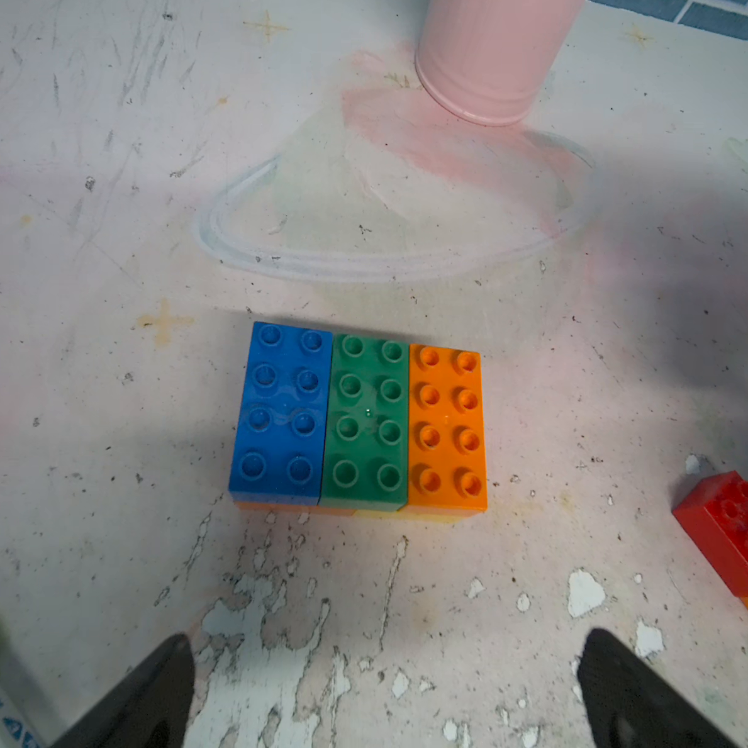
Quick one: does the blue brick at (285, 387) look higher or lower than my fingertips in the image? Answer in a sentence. In the image, the blue brick at (285, 387) appears higher than the fingertips.
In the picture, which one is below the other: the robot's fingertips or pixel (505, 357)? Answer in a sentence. The robot's fingertips appear below pixel (505, 357) in the picture.
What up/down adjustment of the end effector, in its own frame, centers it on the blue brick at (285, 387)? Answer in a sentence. In the gripper frame, the vertical correction needed to align with the blue brick at (285, 387) is 1.7 cm up.
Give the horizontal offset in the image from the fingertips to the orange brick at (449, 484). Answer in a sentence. The side-to-side move that centers the gripper on the orange brick at (449, 484) is 2.3 cm to the right.
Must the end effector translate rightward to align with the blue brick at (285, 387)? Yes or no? No.
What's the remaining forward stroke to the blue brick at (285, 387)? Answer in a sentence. Along the gripper's pointing direction, the blue brick at (285, 387) lies ahead of the fingertips by 8.5 cm.
